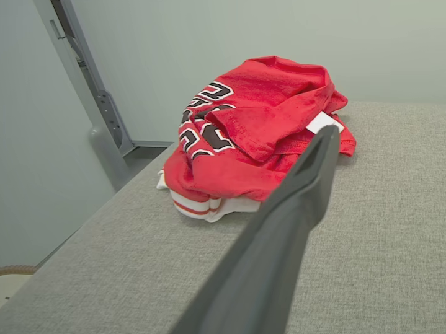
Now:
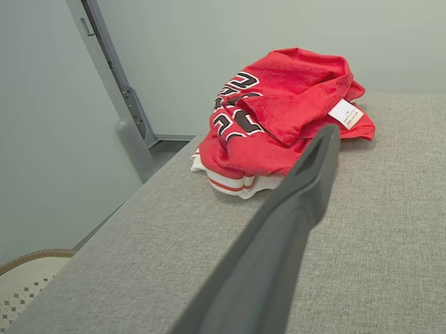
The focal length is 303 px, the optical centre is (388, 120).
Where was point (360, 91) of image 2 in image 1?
[342, 102]
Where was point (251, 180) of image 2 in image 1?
[218, 203]
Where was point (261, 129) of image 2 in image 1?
[231, 145]
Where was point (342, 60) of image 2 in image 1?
[322, 70]
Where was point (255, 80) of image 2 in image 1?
[228, 90]
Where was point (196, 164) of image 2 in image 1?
[162, 182]
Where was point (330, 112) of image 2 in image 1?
[308, 126]
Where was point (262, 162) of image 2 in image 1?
[229, 184]
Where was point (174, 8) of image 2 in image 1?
[153, 10]
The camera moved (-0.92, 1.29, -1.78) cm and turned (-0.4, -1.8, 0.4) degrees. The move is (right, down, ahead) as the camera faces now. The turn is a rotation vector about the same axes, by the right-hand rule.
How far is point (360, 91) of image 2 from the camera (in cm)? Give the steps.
In image 1: (342, 102)
Lens distortion: small
Without the rotation = (342, 102) rotated by (0.4, 1.8, -0.4) degrees = (352, 100)
Disparity in y = 100 - 91 = 9 px, too small to triangulate
Depth ≈ 41.1 cm
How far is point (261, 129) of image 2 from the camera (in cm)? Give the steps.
In image 1: (231, 145)
Lens distortion: small
Without the rotation = (231, 145) rotated by (0.4, 1.8, -0.4) degrees = (243, 144)
Disparity in x = 243 - 261 = -18 px
Pixels from centre = 243 - 388 = -145 px
Depth = (focal length · move right - pixels from centre · move ahead) / disparity = (303 · (-0.92) - (-145) · (-1.78)) / (-18) = (-278.76 - 258.1) / (-18) = -536.86 / (-18) = 29.8 cm
